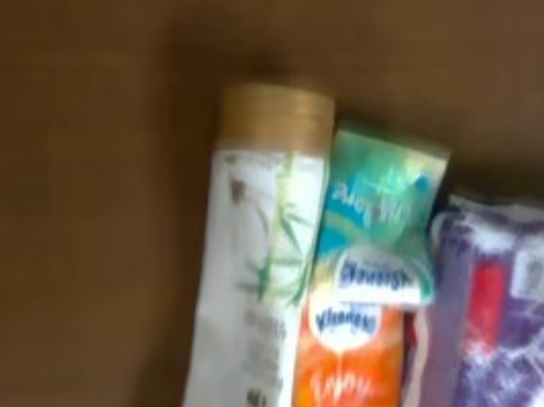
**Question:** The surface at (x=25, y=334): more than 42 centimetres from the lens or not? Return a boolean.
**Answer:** false

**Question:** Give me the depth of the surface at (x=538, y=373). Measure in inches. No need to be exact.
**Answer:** About 11 inches from the camera.

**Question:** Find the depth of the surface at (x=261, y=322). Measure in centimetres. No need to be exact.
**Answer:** Somewhere near 27 centimetres.

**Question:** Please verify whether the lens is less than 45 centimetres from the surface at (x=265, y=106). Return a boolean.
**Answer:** true

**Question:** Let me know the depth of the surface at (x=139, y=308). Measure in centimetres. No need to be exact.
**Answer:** 31 centimetres or so.

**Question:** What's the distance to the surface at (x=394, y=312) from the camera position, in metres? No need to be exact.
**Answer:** 0.30 metres.

